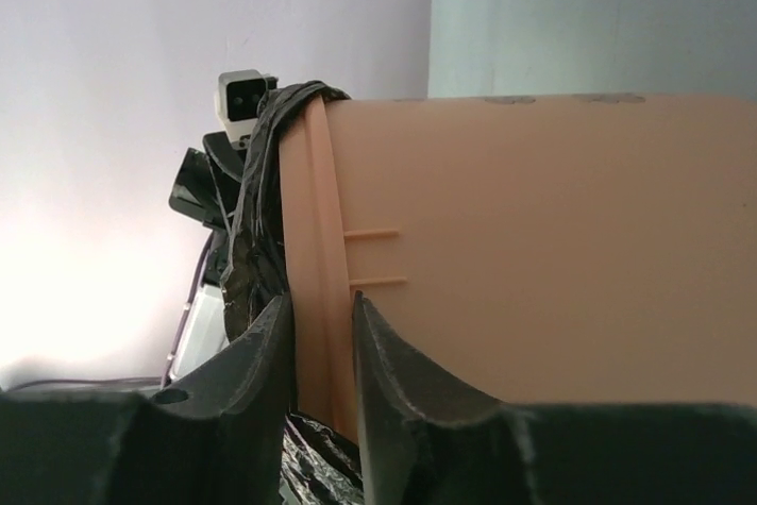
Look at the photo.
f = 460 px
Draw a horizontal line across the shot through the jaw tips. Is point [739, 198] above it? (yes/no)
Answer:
yes
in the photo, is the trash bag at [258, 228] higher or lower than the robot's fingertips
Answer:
higher
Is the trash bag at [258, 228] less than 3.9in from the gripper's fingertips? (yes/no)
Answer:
yes
